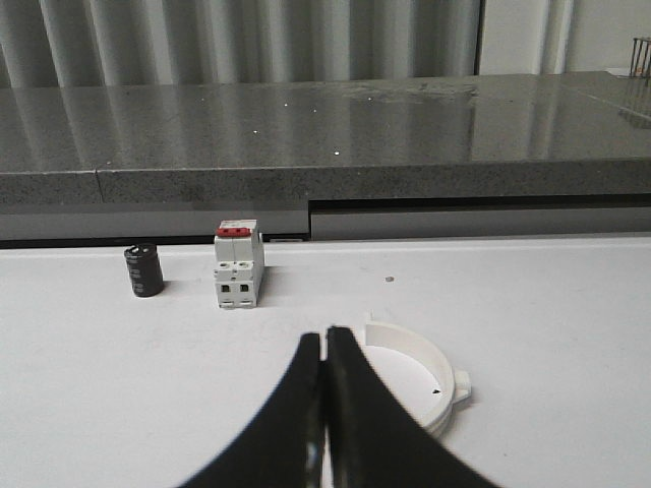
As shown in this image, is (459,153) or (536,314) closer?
(536,314)

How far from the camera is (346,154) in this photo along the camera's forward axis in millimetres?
583

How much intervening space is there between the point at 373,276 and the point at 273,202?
14.4 centimetres

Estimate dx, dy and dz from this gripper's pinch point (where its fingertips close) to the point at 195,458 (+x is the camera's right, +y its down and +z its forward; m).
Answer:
(-0.084, 0.113, 0.207)

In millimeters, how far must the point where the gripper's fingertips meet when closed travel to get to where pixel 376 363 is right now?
296

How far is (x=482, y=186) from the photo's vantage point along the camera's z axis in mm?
546

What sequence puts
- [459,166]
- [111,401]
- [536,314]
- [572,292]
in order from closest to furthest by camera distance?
1. [111,401]
2. [536,314]
3. [572,292]
4. [459,166]

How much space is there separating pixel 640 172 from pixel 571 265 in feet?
0.407

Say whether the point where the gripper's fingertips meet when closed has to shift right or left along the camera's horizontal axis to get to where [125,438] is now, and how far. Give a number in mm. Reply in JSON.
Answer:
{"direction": "left", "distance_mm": 135}

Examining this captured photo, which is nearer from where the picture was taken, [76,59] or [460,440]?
[460,440]

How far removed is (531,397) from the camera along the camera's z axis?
0.362 m

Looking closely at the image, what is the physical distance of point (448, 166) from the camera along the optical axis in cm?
53.7

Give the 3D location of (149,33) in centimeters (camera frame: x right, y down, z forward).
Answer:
(-36.6, -42.1, 106.8)

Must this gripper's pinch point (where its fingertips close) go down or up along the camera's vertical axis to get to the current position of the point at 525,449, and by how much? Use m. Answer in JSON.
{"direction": "down", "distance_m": 0.106}

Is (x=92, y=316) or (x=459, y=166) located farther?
(x=459, y=166)

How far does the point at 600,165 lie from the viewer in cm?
53.2

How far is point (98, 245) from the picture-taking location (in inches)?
23.98

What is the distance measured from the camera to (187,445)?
33.2cm

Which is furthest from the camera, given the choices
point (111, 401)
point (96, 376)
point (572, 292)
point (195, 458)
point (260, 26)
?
point (260, 26)

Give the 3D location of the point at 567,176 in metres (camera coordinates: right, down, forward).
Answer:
(0.261, -0.060, 0.539)

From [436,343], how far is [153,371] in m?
0.232

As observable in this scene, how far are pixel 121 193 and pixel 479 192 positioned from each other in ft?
1.297

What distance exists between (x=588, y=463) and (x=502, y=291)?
19.8cm

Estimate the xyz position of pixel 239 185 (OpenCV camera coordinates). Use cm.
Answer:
(-9.1, -5.2, 55.3)

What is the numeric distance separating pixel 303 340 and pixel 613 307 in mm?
444

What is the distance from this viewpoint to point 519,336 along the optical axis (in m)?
0.425

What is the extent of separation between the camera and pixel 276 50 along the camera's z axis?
1.058 meters
